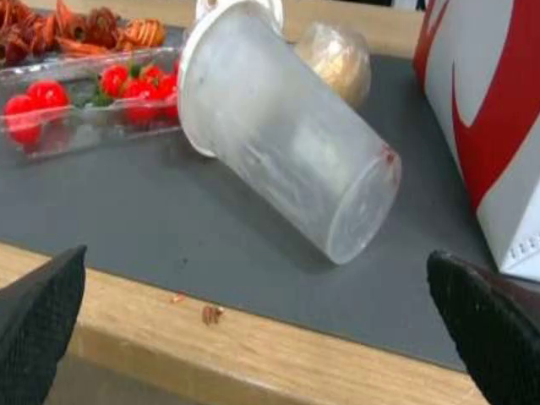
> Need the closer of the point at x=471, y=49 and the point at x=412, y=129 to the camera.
The point at x=471, y=49.
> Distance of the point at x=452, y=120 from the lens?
33.7 cm.
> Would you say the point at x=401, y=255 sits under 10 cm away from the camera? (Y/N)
N.
